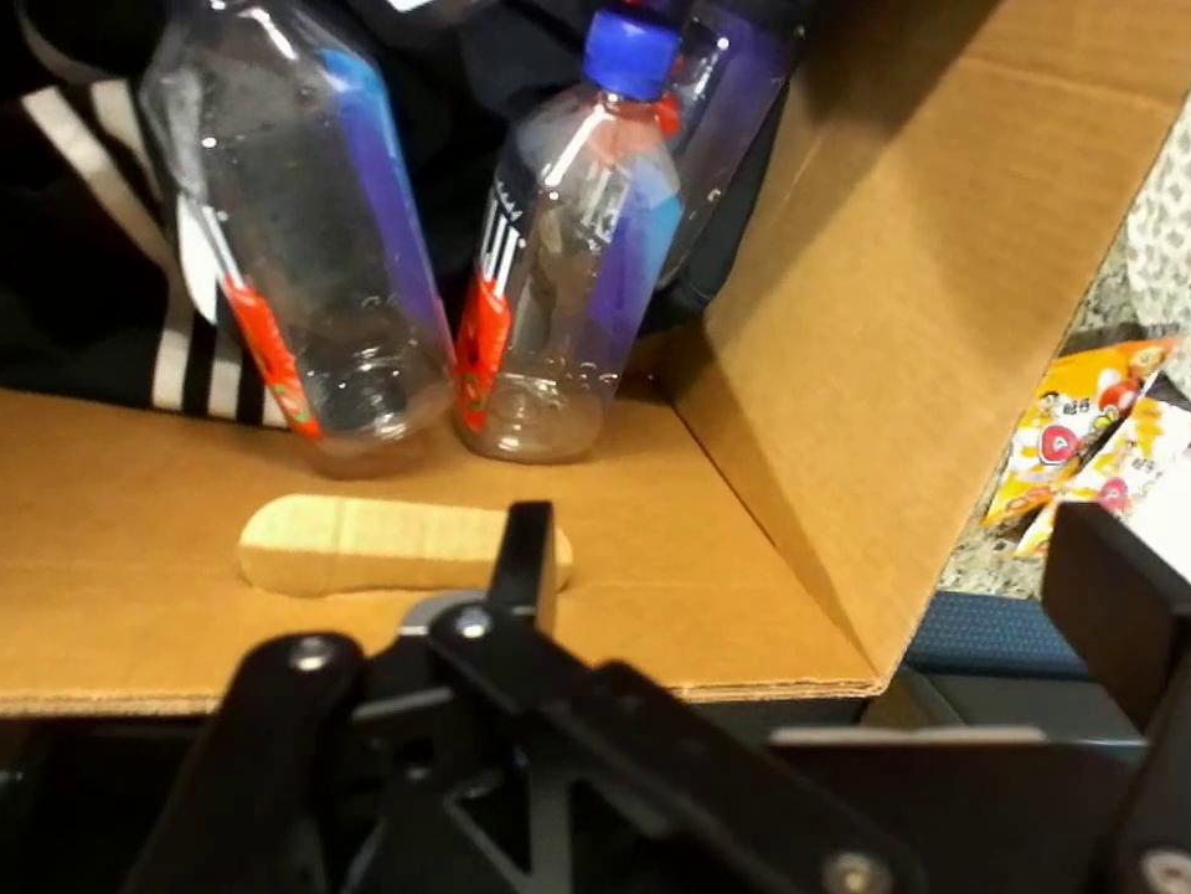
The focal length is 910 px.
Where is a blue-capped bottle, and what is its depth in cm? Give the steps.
Pixel: (571, 266)
Edge pixels: (487, 217), (663, 261)
Apparent size = √((663 − 487)² + (261 − 217)²) = 181 px
Actual size ≈ 6.8 cm
Depth = focal length × actual size / apparent size = 910 × 6.8 / 181 = 34.2 cm
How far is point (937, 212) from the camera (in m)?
0.333
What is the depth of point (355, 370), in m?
0.316
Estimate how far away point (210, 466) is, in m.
0.329
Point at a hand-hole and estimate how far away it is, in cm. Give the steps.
Pixel: (371, 544)
Edge pixels: (371, 499), (371, 590)
Apparent size = 590 − 499 = 91 px
Actual size ≈ 2.9 cm
Depth = focal length × actual size / apparent size = 910 × 2.9 / 91 = 29.0 cm
